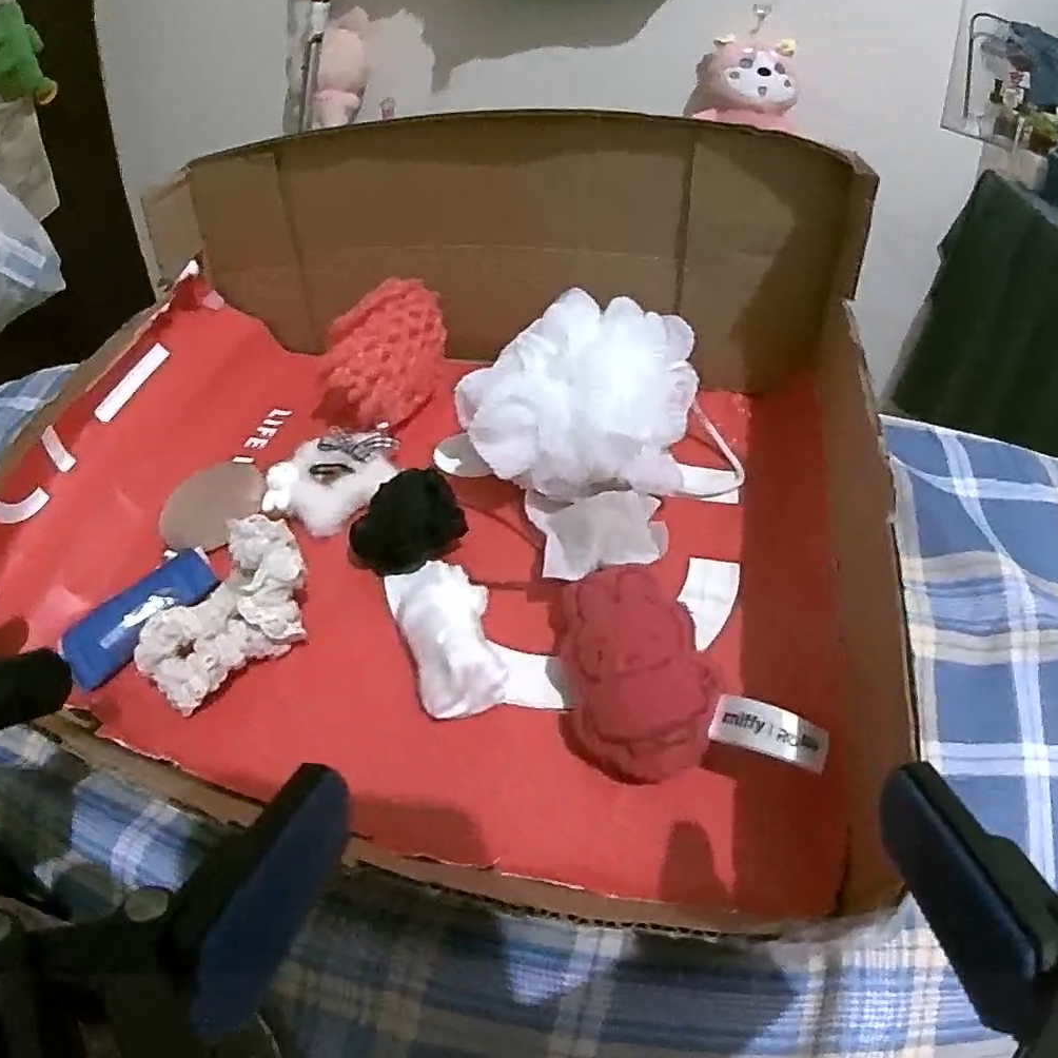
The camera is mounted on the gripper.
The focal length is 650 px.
If you kept only the pixel columns with index above width / 2, would the part of the cardboard box at (x=737, y=230) still be visible?
Answer: Yes.
If the aim is to nudge the dark red plush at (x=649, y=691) so it ends up nearer the black scrunchie, should the gripper contact the dark red plush on its right or left side from the camera's perspective?
Answer: Right.
A curtain is lowered over the photo from its top edge. Which of the dark red plush or the black scrunchie gets covered first?
Answer: The black scrunchie.
From the camera's view, which way should the black scrunchie not be slid if it is meant to get closer to the dark red plush sideways: left or right?
Answer: Left.
Reading the photo row by row from the top, which of the black scrunchie or the dark red plush would you reach first?
Answer: The black scrunchie.
